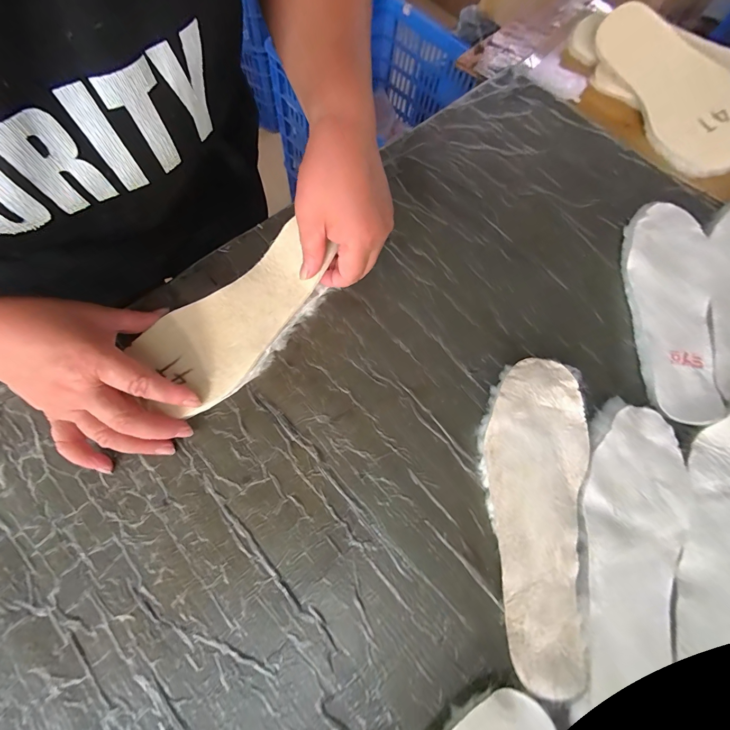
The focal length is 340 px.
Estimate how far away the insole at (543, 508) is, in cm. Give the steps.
Endpoints: (538, 357), (532, 694)
Actual span ~ 28.2 cm
Span in the image = sqrt((538 - 532)**2 + (694 - 357)**2) = 337 px
Depth = focal length * actual span / span in the image = 340 * 28.2 / 337 = 28.5 cm
